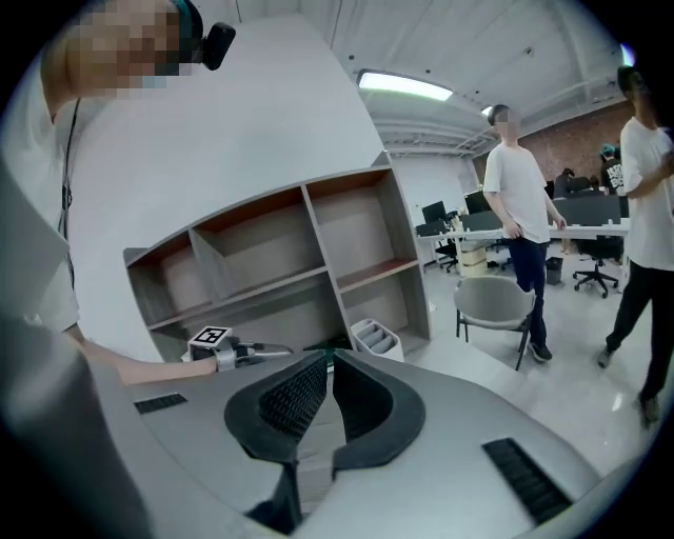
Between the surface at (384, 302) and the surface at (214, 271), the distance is 569 mm.
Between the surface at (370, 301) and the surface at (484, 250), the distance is 3109 mm.
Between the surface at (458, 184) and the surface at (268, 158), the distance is 5357 mm.
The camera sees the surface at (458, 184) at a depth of 3638 mm.
